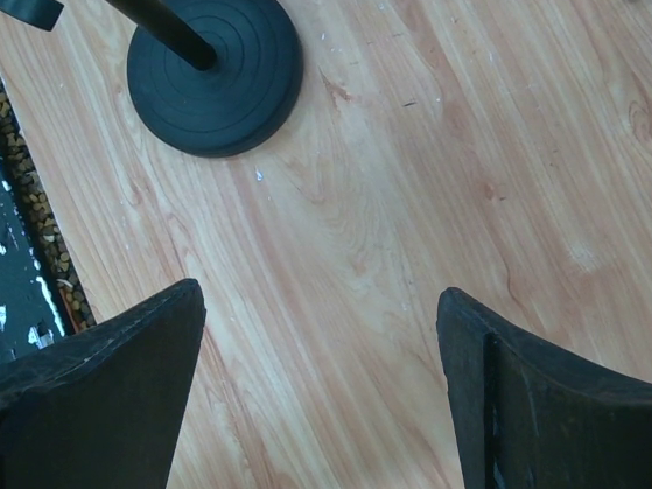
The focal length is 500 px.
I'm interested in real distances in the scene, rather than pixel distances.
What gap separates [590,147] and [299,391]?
228mm

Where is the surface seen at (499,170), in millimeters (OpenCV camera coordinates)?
(104, -44, 296)

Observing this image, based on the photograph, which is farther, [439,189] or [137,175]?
[137,175]

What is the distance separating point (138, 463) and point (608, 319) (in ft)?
0.89

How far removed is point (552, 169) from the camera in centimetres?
29.2

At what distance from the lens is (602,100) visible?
28.8 centimetres

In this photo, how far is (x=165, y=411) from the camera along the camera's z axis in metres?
0.12

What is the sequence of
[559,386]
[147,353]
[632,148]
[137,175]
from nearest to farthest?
[559,386] → [147,353] → [632,148] → [137,175]

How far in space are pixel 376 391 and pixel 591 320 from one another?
0.437 ft

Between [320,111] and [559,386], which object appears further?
[320,111]

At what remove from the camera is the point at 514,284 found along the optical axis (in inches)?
11.56

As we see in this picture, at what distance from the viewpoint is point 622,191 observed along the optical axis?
28.6 cm

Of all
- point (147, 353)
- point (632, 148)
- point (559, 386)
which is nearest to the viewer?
point (559, 386)

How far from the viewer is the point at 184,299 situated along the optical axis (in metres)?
0.13

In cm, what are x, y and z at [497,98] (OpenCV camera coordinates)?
(10.4, -8.8, 29.7)

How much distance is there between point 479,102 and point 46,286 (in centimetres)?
30.4

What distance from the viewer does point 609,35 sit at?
0.946ft

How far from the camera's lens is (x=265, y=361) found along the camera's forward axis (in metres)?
0.31

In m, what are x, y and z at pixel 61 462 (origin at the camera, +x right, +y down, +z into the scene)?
(-0.040, 0.033, 0.076)

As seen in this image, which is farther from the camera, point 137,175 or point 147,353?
point 137,175

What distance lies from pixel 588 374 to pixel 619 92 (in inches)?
10.60

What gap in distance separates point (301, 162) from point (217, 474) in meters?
0.20

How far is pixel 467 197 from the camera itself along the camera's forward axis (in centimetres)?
29.8
